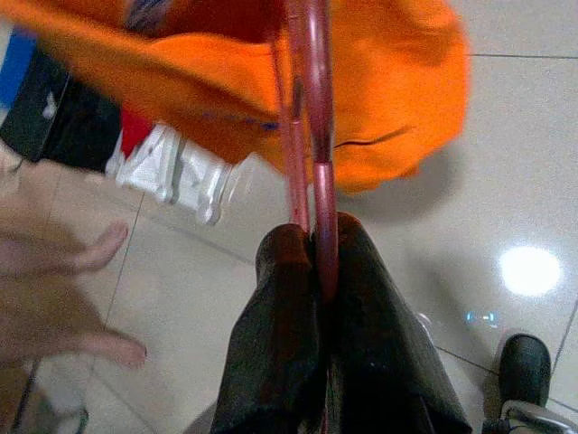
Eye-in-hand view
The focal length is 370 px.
- the surface at <451, 198> or the surface at <41, 347> farther away: surface at <41, 347>
- the surface at <108, 150> depth (cm): 122.0
- depth to the surface at <328, 177> (cm): 7.1
- the surface at <41, 347> distance from the surface at <108, 150> (cm): 62.7
- distance between the surface at <328, 177> and the surface at <197, 165> (cm): 99.4
